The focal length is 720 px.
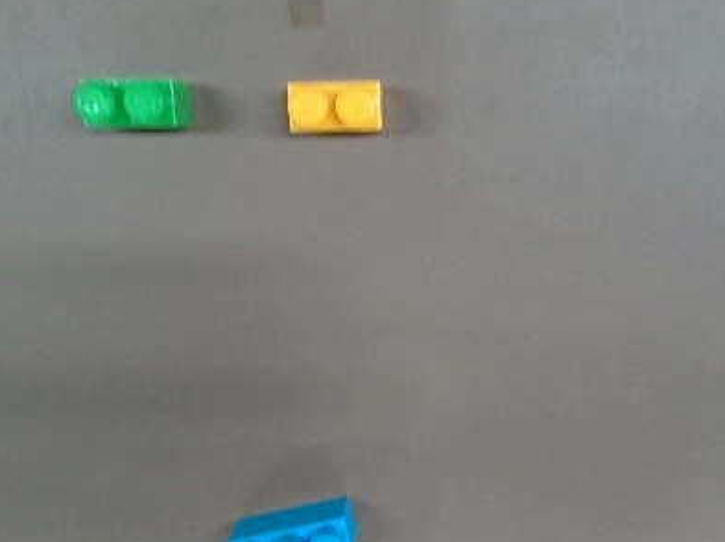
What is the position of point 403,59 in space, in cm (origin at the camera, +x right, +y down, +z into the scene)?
(3.0, -14.9, 51.9)

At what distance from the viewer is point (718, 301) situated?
1.741 feet

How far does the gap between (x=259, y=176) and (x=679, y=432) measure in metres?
0.39

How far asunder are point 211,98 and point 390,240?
165 millimetres

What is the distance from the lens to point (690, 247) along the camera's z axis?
526mm

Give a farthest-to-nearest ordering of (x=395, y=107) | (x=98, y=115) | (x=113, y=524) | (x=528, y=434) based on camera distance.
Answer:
1. (x=113, y=524)
2. (x=528, y=434)
3. (x=395, y=107)
4. (x=98, y=115)

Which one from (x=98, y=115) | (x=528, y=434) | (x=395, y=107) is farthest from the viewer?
(x=528, y=434)

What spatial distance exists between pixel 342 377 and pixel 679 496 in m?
0.30

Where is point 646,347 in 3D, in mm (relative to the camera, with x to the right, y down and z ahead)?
(222, 60, 542)

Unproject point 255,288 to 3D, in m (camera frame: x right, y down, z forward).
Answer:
(-0.081, 0.014, 0.557)

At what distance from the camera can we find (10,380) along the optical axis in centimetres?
58.6

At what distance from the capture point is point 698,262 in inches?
20.75

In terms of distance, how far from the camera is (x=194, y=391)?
1.892 feet

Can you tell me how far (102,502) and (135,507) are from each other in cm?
2.8

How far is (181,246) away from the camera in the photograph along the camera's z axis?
1.823 feet

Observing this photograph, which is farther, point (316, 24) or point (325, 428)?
point (325, 428)

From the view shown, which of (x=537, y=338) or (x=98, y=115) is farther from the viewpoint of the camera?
(x=537, y=338)

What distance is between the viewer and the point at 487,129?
52.3 cm

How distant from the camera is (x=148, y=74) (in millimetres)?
534

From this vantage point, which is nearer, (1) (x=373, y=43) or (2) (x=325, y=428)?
(1) (x=373, y=43)

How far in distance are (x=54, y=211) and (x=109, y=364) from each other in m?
0.12

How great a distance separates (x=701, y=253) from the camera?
52.6 centimetres

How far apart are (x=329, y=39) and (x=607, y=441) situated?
376 mm
